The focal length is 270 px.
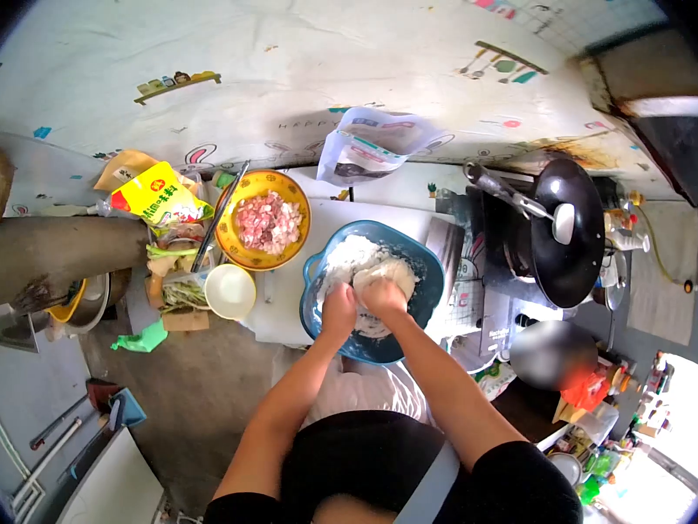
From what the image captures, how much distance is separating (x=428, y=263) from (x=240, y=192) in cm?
40.1

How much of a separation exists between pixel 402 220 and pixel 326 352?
0.324m

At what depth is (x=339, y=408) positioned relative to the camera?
1.231 feet

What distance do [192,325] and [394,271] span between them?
2.840 feet

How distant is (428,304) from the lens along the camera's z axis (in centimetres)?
53.4

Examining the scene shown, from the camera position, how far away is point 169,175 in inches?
12.78

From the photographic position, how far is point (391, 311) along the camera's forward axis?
1.555 feet

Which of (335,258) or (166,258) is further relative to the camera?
(335,258)

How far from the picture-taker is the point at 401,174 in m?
0.588

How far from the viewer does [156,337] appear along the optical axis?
98.6 cm

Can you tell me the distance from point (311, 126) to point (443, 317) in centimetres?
52.4

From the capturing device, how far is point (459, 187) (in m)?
0.606

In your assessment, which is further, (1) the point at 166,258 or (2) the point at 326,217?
(2) the point at 326,217

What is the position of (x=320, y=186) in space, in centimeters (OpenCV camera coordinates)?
(-6.0, -16.2, 55.9)

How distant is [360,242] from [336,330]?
21.0 cm

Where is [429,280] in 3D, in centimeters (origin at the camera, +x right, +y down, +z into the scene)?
(16.7, 3.7, 54.2)

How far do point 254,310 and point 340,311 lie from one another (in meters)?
0.220

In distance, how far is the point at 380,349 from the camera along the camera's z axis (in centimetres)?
54.8

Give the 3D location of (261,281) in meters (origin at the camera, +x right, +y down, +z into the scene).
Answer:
(-0.188, 0.040, 0.556)

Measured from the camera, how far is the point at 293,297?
0.576 metres
